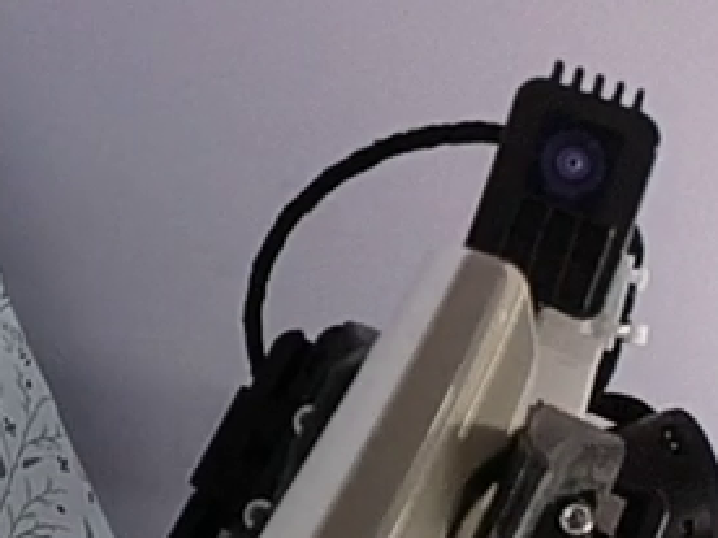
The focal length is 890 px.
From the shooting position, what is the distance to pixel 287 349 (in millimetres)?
207

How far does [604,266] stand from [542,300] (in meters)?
0.016

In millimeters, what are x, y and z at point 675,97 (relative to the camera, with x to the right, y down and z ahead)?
(250, -132, 661)

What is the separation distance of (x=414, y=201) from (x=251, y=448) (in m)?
0.497

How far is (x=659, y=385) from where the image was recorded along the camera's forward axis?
65.7 centimetres

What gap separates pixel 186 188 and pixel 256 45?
5.10 inches

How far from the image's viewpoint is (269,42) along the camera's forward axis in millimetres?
698

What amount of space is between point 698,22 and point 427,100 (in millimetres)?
230

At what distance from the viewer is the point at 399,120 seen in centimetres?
68.4

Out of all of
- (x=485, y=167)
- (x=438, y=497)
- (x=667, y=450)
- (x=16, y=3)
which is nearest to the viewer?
(x=438, y=497)

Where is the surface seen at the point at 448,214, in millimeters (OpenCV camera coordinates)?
(69, -41, 677)

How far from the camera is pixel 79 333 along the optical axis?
0.707 m

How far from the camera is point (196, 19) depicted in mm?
706

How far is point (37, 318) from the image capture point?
0.711 m

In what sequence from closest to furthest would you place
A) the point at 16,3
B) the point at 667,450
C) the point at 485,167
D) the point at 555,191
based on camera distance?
the point at 555,191, the point at 667,450, the point at 485,167, the point at 16,3

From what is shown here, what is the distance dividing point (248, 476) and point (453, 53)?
1.775ft

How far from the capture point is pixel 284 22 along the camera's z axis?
0.697m

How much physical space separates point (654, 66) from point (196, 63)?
14.43 inches

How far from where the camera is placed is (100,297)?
70.6 cm

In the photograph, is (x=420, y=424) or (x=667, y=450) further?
(x=667, y=450)

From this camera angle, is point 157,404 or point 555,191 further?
point 157,404

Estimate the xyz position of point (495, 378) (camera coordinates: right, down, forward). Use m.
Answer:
(0.018, 0.014, 0.117)
